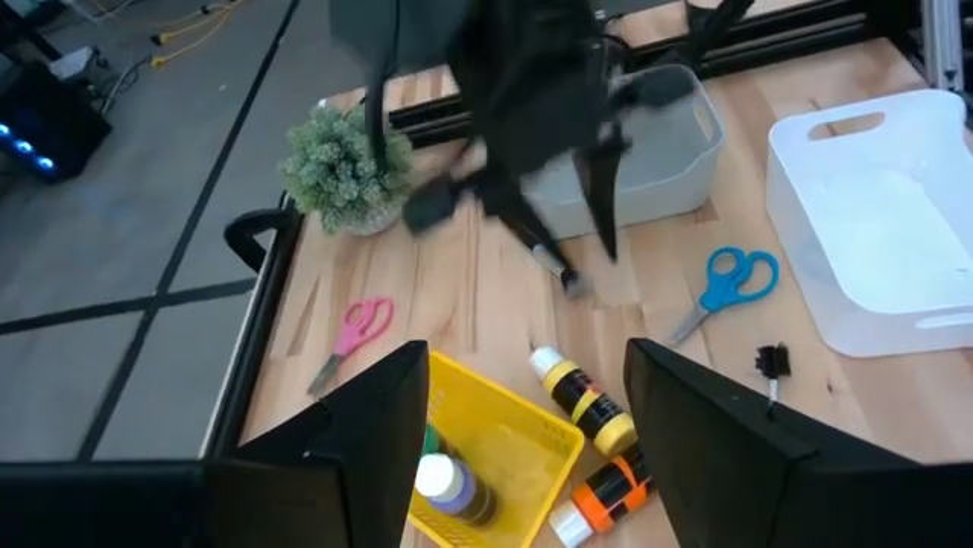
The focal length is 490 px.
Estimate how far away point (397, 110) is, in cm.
71.4
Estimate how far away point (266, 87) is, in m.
2.907
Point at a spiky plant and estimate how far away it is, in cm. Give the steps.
Position in the image: (348, 160)
Endpoints: (282, 163), (412, 175)
Size in the image = sqrt((412 - 282)**2 + (175 - 163)**2) = 131 px
Actual size ~ 13.5 cm
Depth = focal length * actual size / size in the image = 490 * 13.5 / 131 = 50.5 cm
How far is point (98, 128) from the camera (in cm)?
317.9
